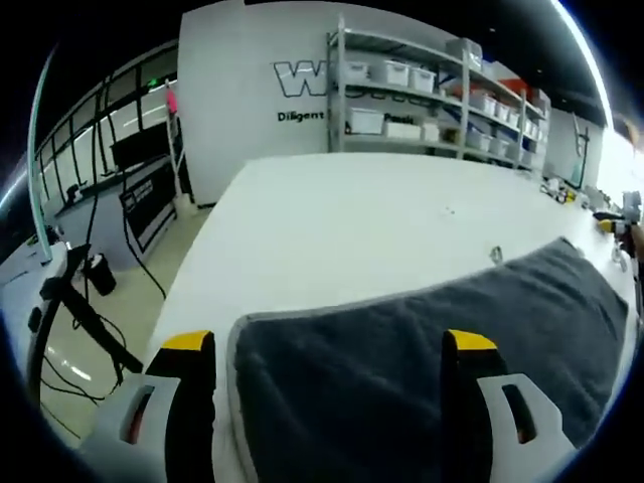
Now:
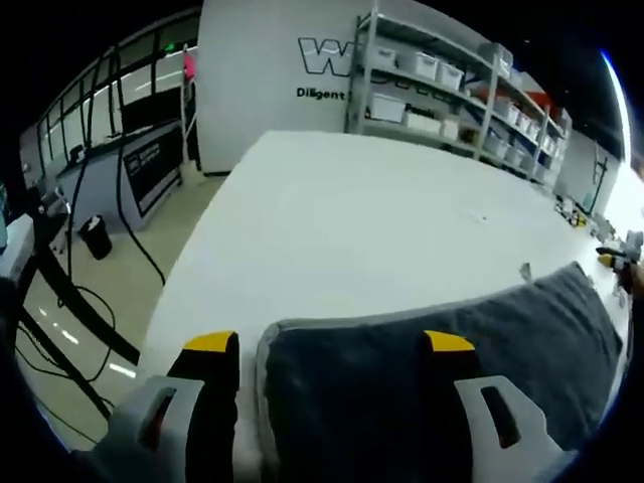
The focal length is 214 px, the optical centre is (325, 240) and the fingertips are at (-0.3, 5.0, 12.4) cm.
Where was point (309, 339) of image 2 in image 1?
[277, 328]
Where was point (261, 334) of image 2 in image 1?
[230, 327]
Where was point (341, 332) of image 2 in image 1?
[302, 321]
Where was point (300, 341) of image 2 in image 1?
[268, 331]
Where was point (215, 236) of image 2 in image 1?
[204, 258]
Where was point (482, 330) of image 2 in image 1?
[436, 315]
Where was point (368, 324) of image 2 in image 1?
[329, 313]
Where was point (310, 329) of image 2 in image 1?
[277, 319]
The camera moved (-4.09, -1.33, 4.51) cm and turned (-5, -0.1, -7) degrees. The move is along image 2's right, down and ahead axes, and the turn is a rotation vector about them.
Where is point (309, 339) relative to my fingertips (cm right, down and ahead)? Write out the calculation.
In image 1: (277, 328)
Lens distortion: too large to triangulate
Estimated depth ~ 13.6 cm
Right of the camera ~ -1.1 cm
Down from the camera ~ 6.8 cm
Offset = (right, down, depth) - fingertips = (-1.1, 6.8, 13.6) - (-0.3, 5.0, 12.4) = (-0.8, 1.8, 1.2) cm
Between the fingers? maybe
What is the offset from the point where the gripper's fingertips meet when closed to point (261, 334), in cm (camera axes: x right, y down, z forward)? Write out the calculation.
In image 1: (230, 327)
Lens distortion: noticeable, but triangulation still works here
Without the rotation = (230, 327) rotated by (5, 0.1, 7) degrees = (225, 294)
Parallax in y = 294 - 334 = -40 px
Pixels from centre = 294 - 240 = 54 px
Depth = (focal length * move down - pixels from centre * move ahead) / parallax = (214 * (-1.33) - 54 * 4.51) / (-40) = (-284.62 - 243.54) / (-40) = -528.16 / (-40) = 13.2 cm
Right of the camera ~ -4.4 cm
Down from the camera ~ 6.5 cm
Offset = (right, down, depth) - fingertips = (-4.4, 6.5, 13.2) - (-0.3, 5.0, 12.4) = (-4.1, 1.5, 0.8) cm
Between the fingers? maybe
